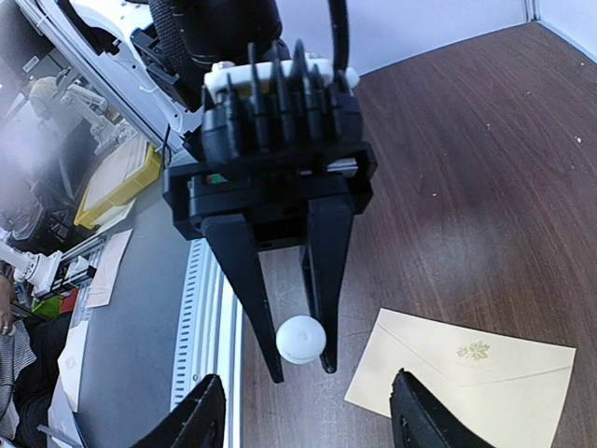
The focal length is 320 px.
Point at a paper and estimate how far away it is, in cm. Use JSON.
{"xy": [103, 284], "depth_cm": 64.3}
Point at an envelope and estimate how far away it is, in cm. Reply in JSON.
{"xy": [502, 385], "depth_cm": 23.2}
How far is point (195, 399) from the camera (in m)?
0.074
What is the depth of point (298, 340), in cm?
10.9
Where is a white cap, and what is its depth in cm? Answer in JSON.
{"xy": [301, 340], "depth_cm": 10.9}
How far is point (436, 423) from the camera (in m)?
0.061
